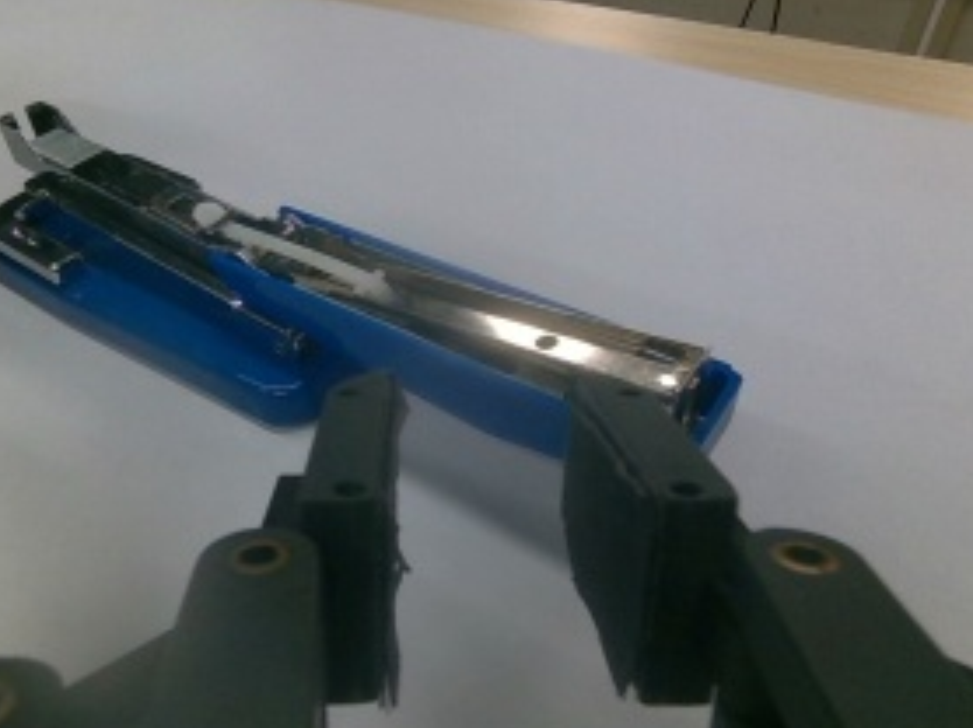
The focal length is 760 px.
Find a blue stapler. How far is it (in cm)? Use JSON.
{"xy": [274, 306], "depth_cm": 17.0}
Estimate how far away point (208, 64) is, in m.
0.333
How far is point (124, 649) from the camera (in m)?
0.140
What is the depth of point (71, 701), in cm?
6.1
